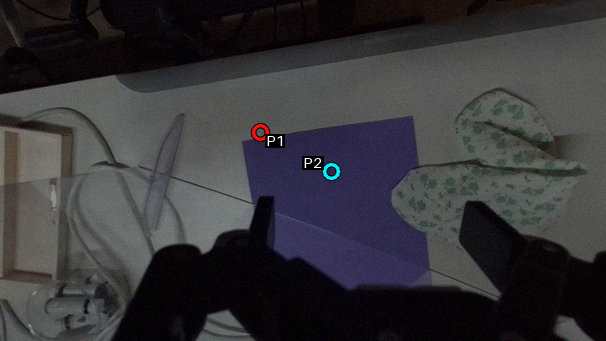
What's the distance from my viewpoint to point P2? That's 528 mm.
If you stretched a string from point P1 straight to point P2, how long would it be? About 124 mm apart.
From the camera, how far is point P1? The camera is 529 mm from point P1.
